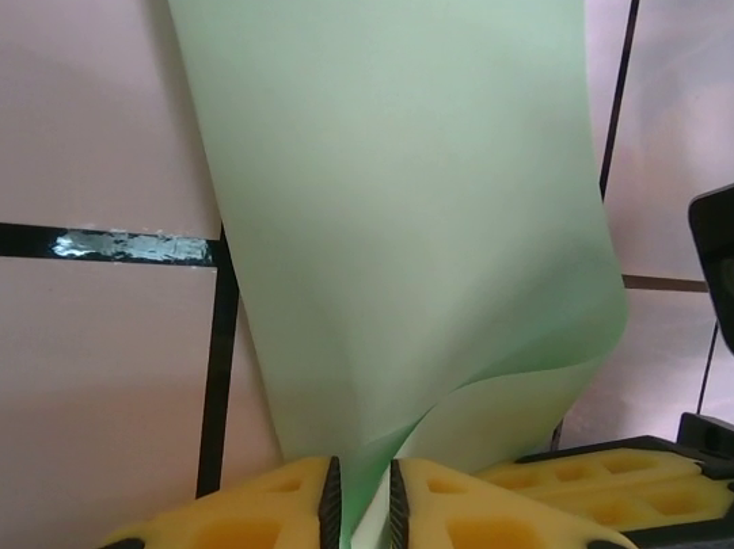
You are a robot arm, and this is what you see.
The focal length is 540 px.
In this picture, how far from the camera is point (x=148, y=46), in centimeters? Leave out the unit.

7

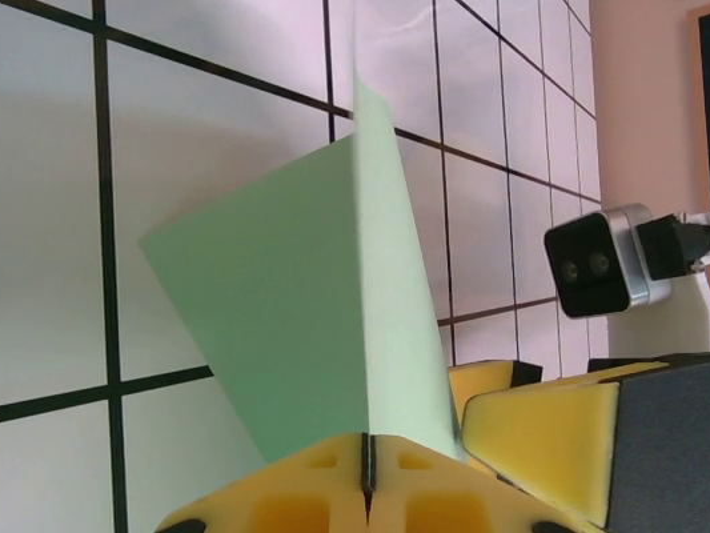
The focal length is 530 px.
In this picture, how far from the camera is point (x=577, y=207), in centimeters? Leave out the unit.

54

